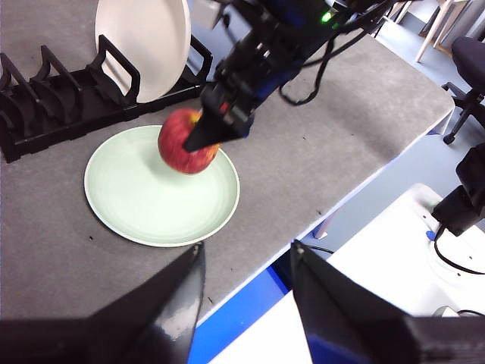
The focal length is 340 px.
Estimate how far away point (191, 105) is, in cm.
59.9
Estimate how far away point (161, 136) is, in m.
0.428
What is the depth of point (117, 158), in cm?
47.3
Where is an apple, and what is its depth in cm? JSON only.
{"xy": [173, 142], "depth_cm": 41.7}
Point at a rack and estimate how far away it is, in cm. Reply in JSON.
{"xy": [68, 107], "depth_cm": 49.5}
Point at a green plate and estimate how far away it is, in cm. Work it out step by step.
Pixel: (145, 205)
Edges: (88, 160), (230, 217)
Size in pixels = sqrt((230 - 88)^2 + (217 - 160)^2) = 153 px
Actual size ≈ 19.7 cm
Distance from the camera = focal length * actual size / size in pixels = 340 * 19.7 / 153 = 43.8 cm
